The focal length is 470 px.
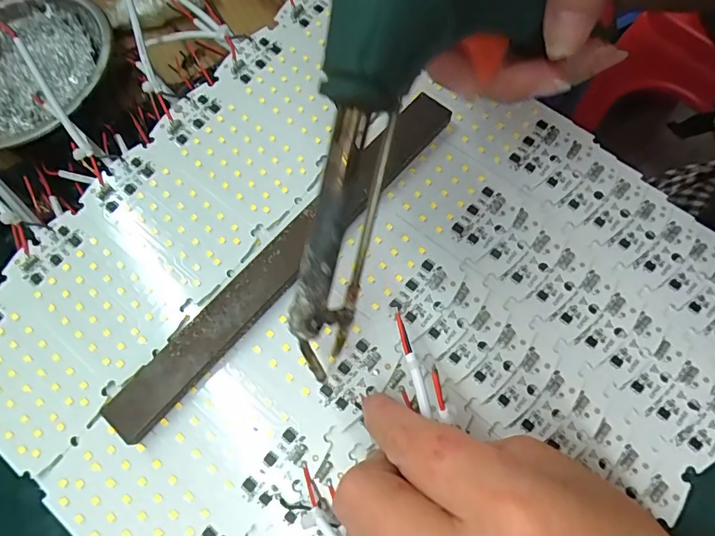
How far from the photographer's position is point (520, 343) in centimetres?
22.2

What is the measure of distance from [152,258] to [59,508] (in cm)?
11.5

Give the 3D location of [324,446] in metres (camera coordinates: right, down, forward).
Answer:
(-0.015, 0.077, 0.205)

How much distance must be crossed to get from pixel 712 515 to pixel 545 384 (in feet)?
0.276

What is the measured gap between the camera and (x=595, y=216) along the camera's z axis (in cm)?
24.1

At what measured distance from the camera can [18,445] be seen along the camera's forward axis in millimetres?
206

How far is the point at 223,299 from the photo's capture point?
0.215 metres

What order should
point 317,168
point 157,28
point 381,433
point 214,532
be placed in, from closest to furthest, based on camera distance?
point 381,433 → point 214,532 → point 317,168 → point 157,28

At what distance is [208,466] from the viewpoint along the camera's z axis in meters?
0.202

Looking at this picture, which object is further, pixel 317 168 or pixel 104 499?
pixel 317 168

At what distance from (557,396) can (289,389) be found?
0.122m

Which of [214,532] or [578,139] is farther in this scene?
[578,139]

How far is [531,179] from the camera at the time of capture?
24.3 cm

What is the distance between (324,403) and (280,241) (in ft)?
0.253

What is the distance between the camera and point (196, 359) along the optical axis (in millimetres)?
207

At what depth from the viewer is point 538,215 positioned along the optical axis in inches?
9.38

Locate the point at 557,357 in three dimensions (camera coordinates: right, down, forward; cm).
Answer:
(9.3, 4.2, 22.2)

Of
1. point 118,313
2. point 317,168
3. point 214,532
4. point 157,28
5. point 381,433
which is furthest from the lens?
point 157,28

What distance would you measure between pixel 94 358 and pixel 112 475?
53mm

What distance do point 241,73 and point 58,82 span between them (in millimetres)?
150

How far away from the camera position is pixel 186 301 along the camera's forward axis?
22.7 cm

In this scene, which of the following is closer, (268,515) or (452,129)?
(268,515)

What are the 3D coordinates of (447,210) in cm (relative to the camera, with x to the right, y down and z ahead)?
(4.5, -2.9, 23.8)
